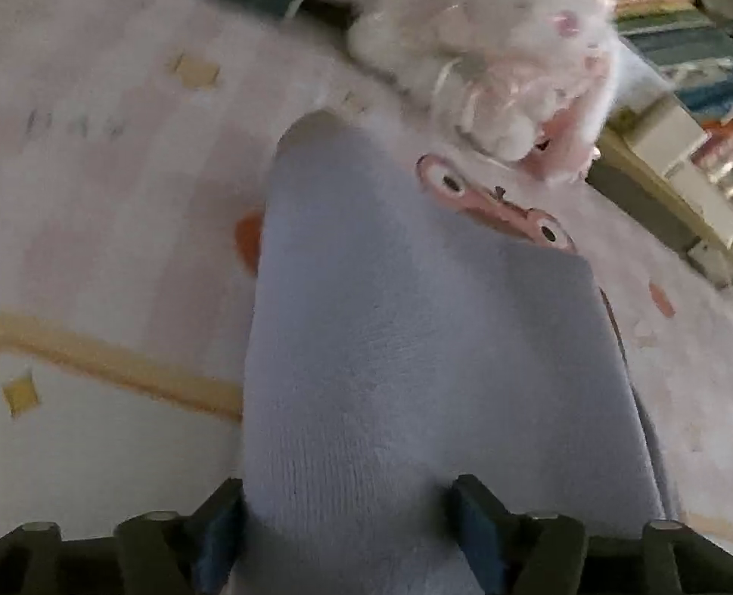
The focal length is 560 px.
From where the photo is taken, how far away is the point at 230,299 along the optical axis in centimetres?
21.5

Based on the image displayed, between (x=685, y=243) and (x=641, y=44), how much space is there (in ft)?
0.735

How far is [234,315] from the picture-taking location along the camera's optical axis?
21.2 centimetres

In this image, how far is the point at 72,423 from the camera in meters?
0.157

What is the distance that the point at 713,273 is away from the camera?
566 millimetres

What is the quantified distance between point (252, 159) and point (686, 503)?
0.329 metres

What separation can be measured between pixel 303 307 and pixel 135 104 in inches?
6.31

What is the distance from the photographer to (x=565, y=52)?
34.1cm

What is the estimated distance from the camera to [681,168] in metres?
0.518

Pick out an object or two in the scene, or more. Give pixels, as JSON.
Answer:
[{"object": "lavender cloth", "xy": [413, 362]}]

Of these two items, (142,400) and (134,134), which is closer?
(142,400)

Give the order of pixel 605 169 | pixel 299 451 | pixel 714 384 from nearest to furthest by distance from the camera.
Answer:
pixel 299 451 < pixel 714 384 < pixel 605 169

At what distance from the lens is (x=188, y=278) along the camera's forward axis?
21.2 cm

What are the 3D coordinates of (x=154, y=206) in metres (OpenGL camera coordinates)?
(-0.088, 0.040, -0.223)

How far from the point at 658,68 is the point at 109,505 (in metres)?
0.580

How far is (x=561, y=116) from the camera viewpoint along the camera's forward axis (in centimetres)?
37.8

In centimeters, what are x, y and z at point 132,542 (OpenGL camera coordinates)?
(-3.8, -3.9, -8.0)

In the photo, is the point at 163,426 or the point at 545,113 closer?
the point at 163,426
